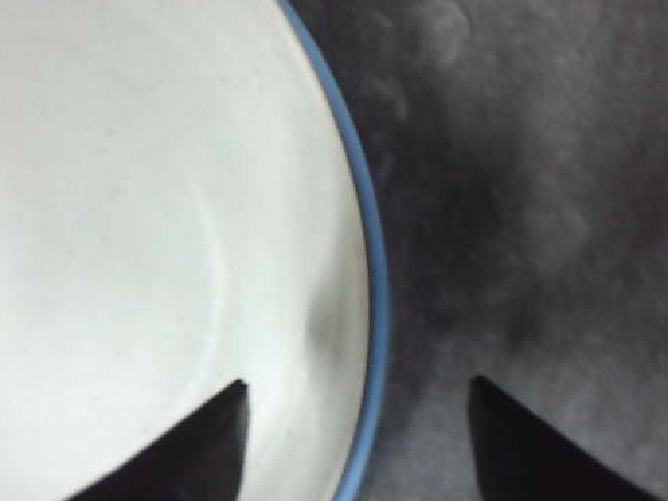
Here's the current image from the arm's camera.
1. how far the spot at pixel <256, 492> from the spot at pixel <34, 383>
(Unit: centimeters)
approx. 7.3 cm
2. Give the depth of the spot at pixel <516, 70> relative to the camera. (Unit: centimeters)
approx. 13.4 cm
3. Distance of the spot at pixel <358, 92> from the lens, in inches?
approx. 5.7 in
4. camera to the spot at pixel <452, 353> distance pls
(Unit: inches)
approx. 5.6 in
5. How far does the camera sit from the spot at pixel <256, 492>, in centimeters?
approx. 14.7 cm
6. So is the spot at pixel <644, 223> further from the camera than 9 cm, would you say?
yes
